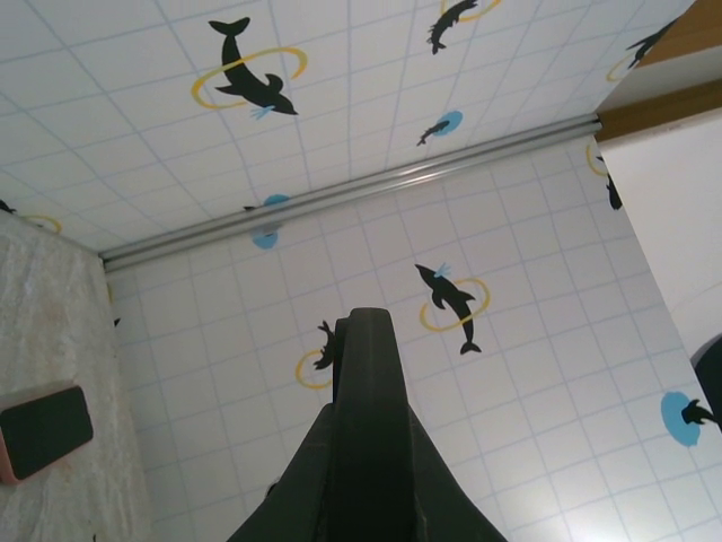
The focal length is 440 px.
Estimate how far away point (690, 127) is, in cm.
126.9
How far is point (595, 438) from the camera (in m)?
0.765
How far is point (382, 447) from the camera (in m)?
0.072
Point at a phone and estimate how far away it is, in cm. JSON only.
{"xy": [43, 428], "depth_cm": 46.5}
